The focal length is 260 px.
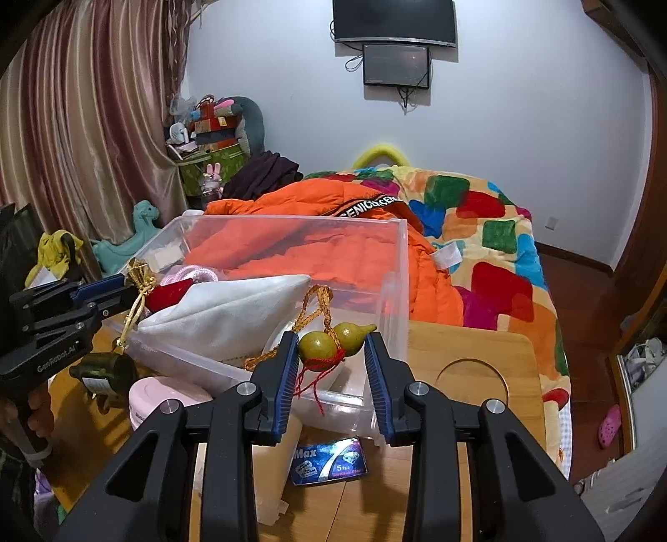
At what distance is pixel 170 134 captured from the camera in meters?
1.459

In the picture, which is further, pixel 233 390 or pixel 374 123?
pixel 374 123

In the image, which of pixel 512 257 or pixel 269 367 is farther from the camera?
pixel 512 257

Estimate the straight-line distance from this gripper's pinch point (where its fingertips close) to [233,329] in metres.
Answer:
0.054

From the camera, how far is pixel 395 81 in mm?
1152

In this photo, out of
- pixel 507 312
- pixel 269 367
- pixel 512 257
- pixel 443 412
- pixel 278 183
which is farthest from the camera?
pixel 278 183

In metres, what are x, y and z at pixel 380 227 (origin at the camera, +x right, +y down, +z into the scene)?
(0.045, -0.043, 0.217)

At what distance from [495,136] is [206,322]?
1776 mm

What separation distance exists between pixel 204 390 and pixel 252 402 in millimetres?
112

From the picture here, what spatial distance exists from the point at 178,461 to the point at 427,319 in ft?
1.011

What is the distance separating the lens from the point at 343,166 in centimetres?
168.4

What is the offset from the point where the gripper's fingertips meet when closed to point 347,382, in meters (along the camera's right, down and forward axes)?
(0.014, 0.045, 0.058)

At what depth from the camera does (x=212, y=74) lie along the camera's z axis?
1.435 meters

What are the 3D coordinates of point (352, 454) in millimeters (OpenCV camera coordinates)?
(16, 114, 136)

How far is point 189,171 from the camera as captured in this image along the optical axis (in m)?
1.531

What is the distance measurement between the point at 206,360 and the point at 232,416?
2.62 inches

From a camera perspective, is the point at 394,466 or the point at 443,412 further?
the point at 394,466

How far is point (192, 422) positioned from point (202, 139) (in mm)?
1915

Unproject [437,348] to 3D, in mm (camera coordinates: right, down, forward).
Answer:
(95, 63, 206)

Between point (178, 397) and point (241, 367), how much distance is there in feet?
0.164

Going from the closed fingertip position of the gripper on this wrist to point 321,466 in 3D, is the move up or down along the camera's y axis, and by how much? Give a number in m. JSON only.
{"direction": "down", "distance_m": 0.083}

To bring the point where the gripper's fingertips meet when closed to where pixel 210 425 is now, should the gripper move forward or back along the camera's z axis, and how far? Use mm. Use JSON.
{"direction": "back", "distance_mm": 70}

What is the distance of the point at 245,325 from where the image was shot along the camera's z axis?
134 mm

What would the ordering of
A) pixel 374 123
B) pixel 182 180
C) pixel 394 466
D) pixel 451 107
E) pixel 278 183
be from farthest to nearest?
pixel 182 180 > pixel 374 123 > pixel 451 107 > pixel 278 183 > pixel 394 466

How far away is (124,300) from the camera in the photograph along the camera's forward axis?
0.487ft

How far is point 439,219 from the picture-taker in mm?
716

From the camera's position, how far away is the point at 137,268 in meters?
0.168
